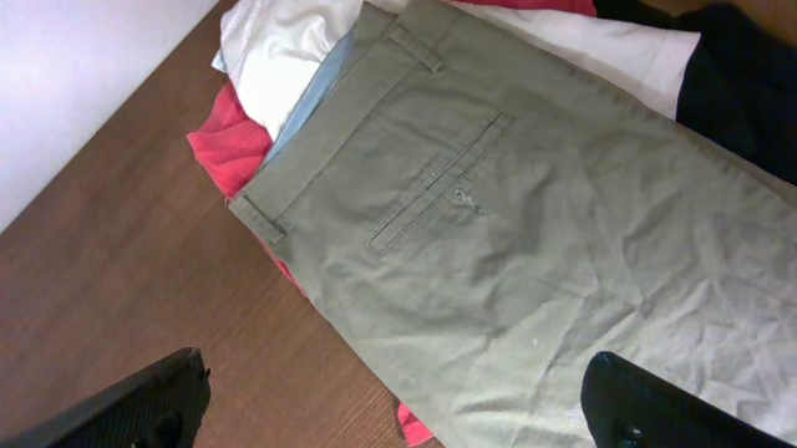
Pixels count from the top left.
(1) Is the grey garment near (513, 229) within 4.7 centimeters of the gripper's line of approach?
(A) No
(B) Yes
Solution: (A) No
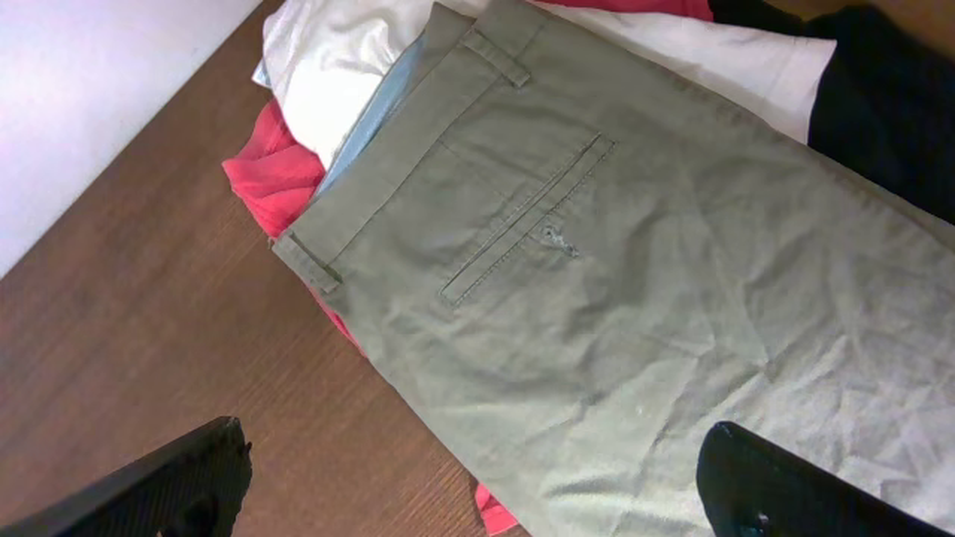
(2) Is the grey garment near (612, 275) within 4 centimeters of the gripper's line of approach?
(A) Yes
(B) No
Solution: (B) No
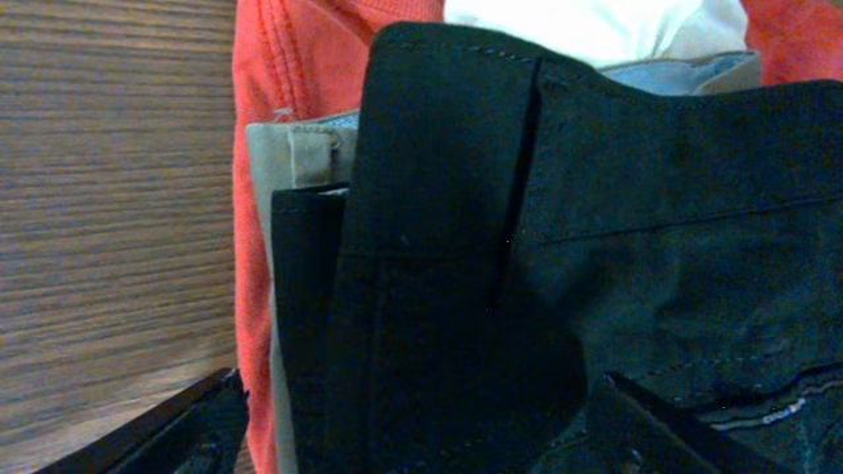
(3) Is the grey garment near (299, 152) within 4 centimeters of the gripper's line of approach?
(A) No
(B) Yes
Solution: (A) No
